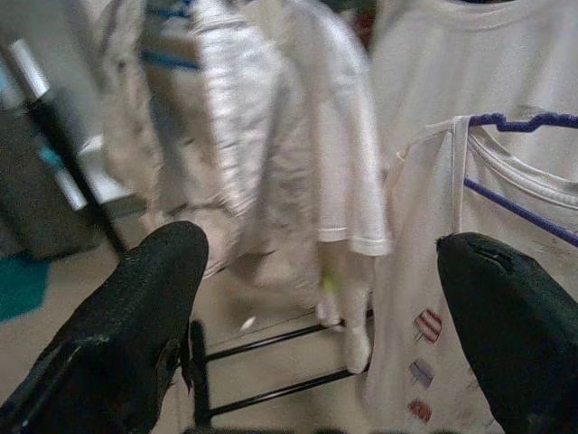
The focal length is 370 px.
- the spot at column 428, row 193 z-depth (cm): 35.5
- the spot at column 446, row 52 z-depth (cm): 53.6
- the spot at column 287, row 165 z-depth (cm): 44.2
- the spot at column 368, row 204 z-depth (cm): 39.1
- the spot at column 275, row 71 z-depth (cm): 37.1
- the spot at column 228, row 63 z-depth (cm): 35.2
